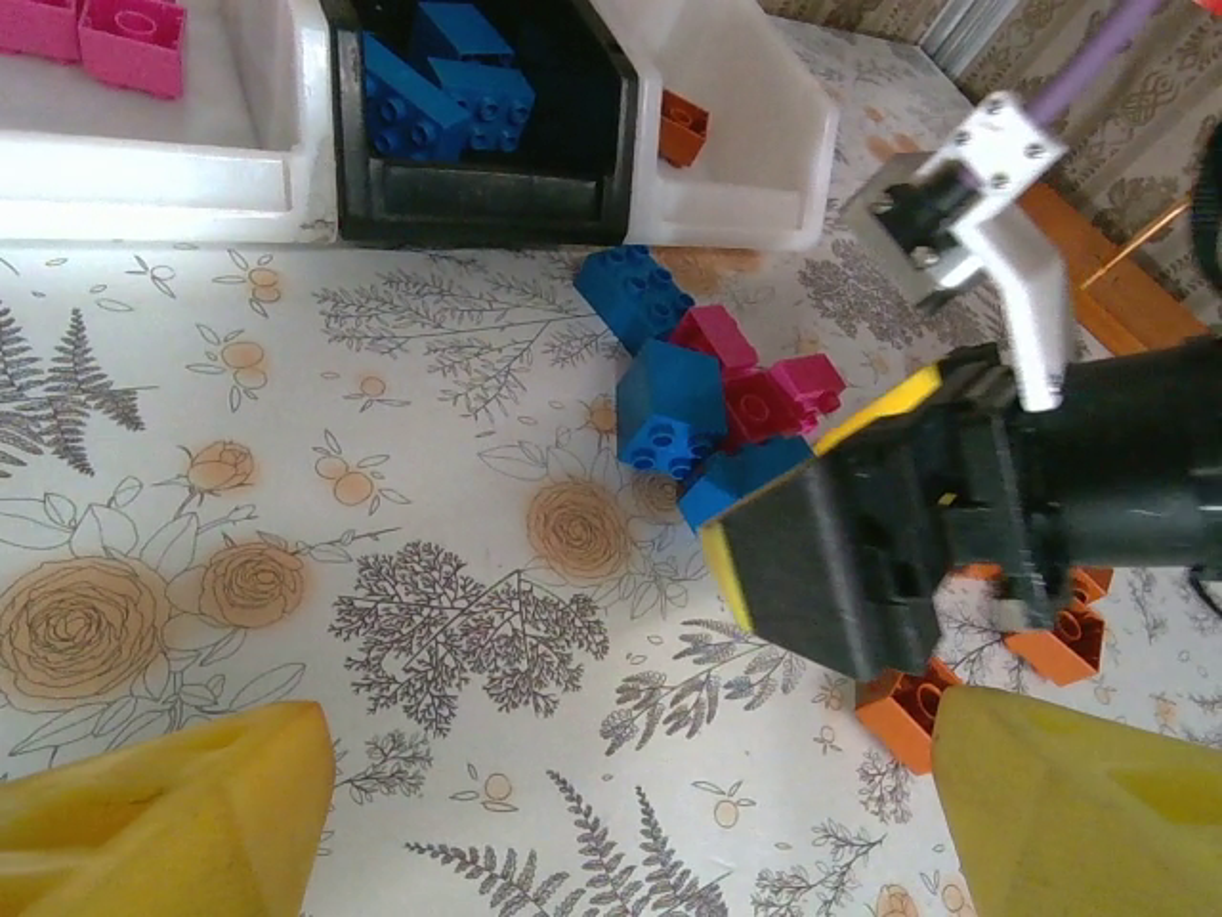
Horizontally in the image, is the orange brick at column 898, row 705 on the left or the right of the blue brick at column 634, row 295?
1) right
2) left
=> 1) right
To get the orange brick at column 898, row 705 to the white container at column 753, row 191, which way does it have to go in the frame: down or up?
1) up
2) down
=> 1) up
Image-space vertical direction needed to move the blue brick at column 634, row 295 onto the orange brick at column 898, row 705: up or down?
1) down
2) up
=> 1) down
